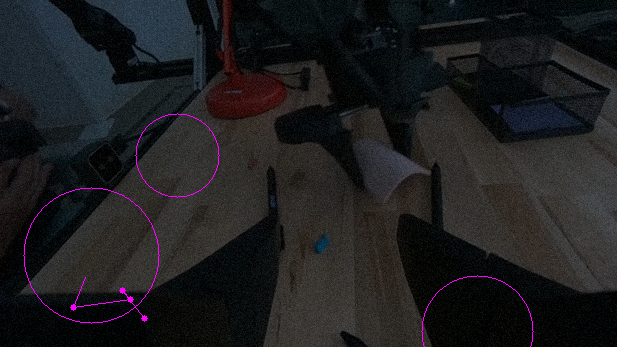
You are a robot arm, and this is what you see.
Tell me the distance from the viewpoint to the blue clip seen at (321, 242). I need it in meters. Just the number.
0.289
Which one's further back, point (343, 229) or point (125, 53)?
point (125, 53)
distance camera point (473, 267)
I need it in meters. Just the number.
0.067
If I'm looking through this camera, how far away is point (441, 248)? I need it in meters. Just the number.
0.078
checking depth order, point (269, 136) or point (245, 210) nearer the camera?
point (245, 210)
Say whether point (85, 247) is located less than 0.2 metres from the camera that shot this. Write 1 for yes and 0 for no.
0
